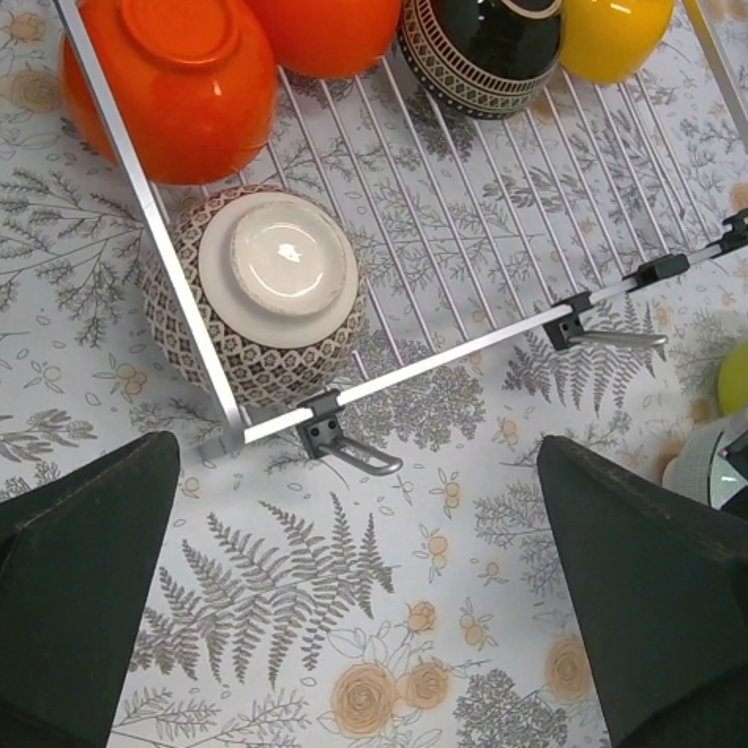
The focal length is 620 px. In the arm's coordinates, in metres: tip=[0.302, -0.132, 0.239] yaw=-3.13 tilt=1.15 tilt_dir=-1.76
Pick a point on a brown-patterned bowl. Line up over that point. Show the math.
Brown-patterned bowl: pixel (269, 262)
Where the gripper would land: (208, 489)
Gap right in the image ~ 0.002 m
Gap up in the image ~ 0.092 m
Image right, in the arm's axes = (cos(yaw), sin(yaw)) = (cos(-3.13), sin(-3.13)) = (-1.000, -0.012)
Image up, in the arm's axes = (-sin(yaw), cos(yaw)) = (0.012, -1.000)
Move = gap right * image right + gap up * image up = 0.002 * (-1.000, -0.012) + 0.092 * (0.012, -1.000) = (-0.001, -0.092) m
New position = tip + move = (0.302, -0.132) + (-0.001, -0.092) = (0.301, -0.224) m
Distance to move = sqrt((-0.001)**2 + (-0.092)**2) = 0.092 m
Lined up before the move (within 0.02 m)? 0.092 >= 0.02, so no
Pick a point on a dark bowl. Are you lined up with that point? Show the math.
Dark bowl: pixel (482, 49)
Where the gripper would land: (208, 489)
Gap right in the image ~ 0.126 m
Gap up in the image ~ 0.252 m
Image right, in the arm's axes = (cos(yaw), sin(yaw)) = (cos(-3.13), sin(-3.13)) = (-1.000, -0.012)
Image up, in the arm's axes = (-sin(yaw), cos(yaw)) = (0.012, -1.000)
Move = gap right * image right + gap up * image up = 0.126 * (-1.000, -0.012) + 0.252 * (0.012, -1.000) = (-0.123, -0.254) m
New position = tip + move = (0.302, -0.132) + (-0.123, -0.254) = (0.179, -0.386) m
Distance to move = sqrt((-0.123)**2 + (-0.254)**2) = 0.282 m
Lined up (within 0.02 m)? 0.282 >= 0.02, so no
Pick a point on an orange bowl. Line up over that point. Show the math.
Orange bowl: pixel (183, 54)
Where the gripper would land: (208, 489)
Gap right in the image ~ -0.040 m
Gap up in the image ~ 0.185 m
Image right, in the arm's axes = (cos(yaw), sin(yaw)) = (cos(-3.13), sin(-3.13)) = (-1.000, -0.012)
Image up, in the arm's axes = (-sin(yaw), cos(yaw)) = (0.012, -1.000)
Move = gap right * image right + gap up * image up = -0.040 * (-1.000, -0.012) + 0.185 * (0.012, -1.000) = (0.042, -0.185) m
New position = tip + move = (0.302, -0.132) + (0.042, -0.185) = (0.344, -0.317) m
Distance to move = sqrt(0.042**2 + (-0.185)**2) = 0.190 m
Lined up before the move (within 0.02 m)? 0.190 >= 0.02, so no
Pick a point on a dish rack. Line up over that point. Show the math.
Dish rack: pixel (587, 215)
Where the gripper would land: (208, 489)
Gap right in the image ~ 0.276 m
Gap up in the image ~ 0.216 m
Image right, in the arm's axes = (cos(yaw), sin(yaw)) = (cos(-3.13), sin(-3.13)) = (-1.000, -0.012)
Image up, in the arm's axes = (-sin(yaw), cos(yaw)) = (0.012, -1.000)
Move = gap right * image right + gap up * image up = 0.276 * (-1.000, -0.012) + 0.216 * (0.012, -1.000) = (-0.273, -0.219) m
New position = tip + move = (0.302, -0.132) + (-0.273, -0.219) = (0.029, -0.351) m
Distance to move = sqrt((-0.273)**2 + (-0.219)**2) = 0.350 m
Lined up before the move (within 0.02 m)? 0.350 >= 0.02, so no
